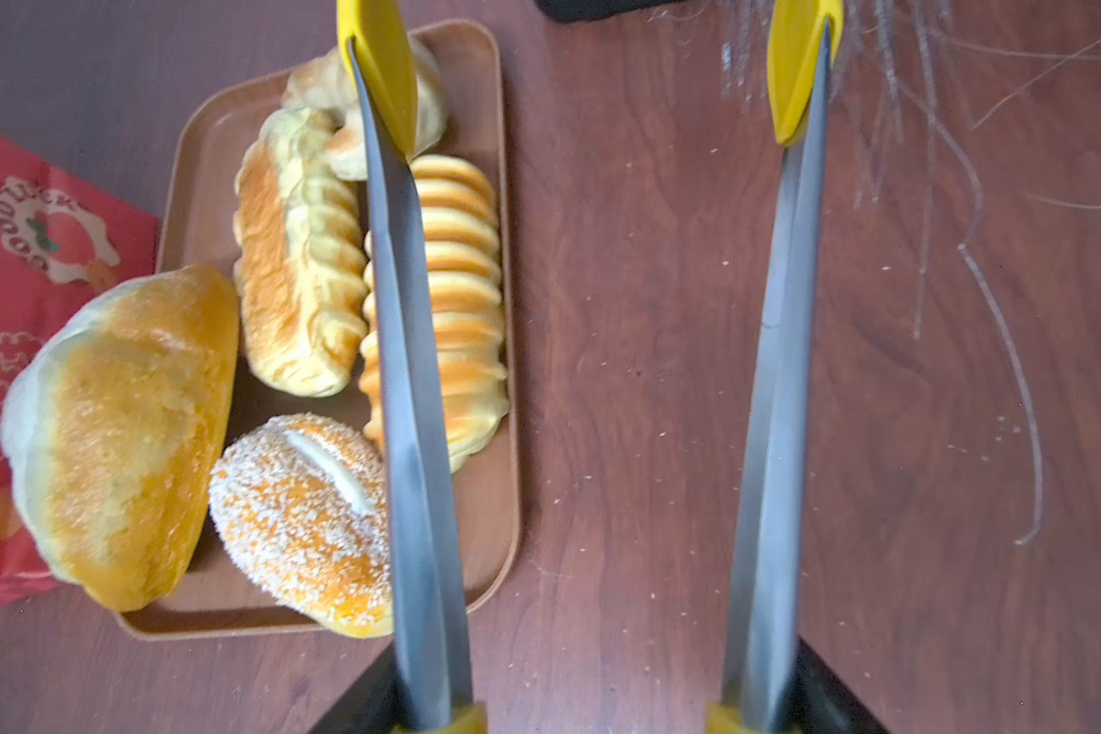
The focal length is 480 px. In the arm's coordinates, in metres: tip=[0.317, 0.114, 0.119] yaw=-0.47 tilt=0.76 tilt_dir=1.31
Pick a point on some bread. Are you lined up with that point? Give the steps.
Bread: pixel (119, 426)
Where the gripper would land if it went straight down: (653, 598)
Error right in the picture ≈ -0.197 m
Error up in the picture ≈ 0.058 m
Picture right, in the arm's axes = (cos(yaw), sin(yaw)) = (cos(-0.47), sin(-0.47)) = (0.892, -0.453)
Picture up, in the arm's axes = (-sin(yaw), cos(yaw)) = (0.453, 0.892)
Move = error right × picture right + error up × picture up = -0.197 × (0.892, -0.453) + 0.058 × (0.453, 0.892) = (-0.149, 0.141) m
New position = tip + move = (0.317, 0.114) + (-0.149, 0.141) = (0.168, 0.255) m
Distance to move = √((-0.149)² + 0.141²) = 0.205 m
Lined up (within 0.02 m)? 0.205 ≥ 0.02, so no
